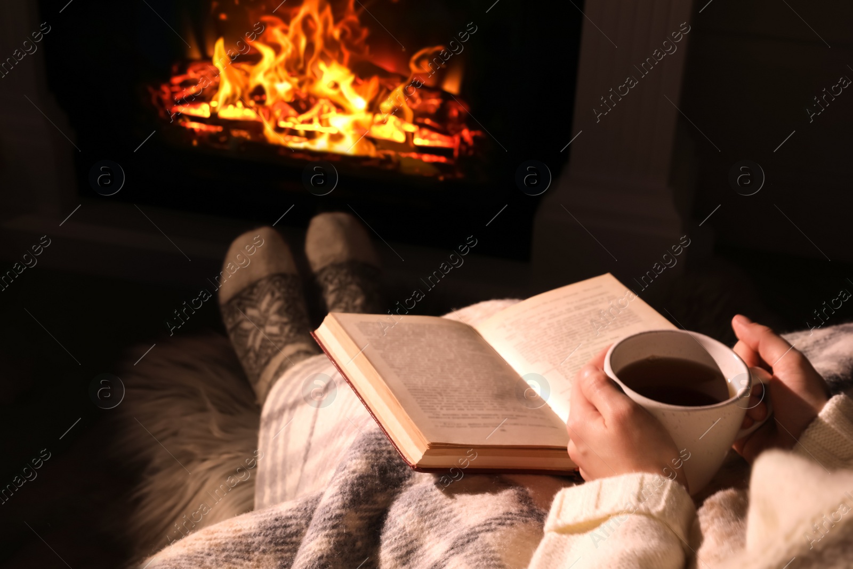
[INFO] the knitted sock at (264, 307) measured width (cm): 9.7
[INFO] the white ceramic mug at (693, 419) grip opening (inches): 3.9
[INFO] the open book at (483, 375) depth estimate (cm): 87.1
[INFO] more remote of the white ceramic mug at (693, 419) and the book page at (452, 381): book page
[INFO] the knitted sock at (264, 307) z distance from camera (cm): 130.5
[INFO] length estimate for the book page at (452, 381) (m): 0.200
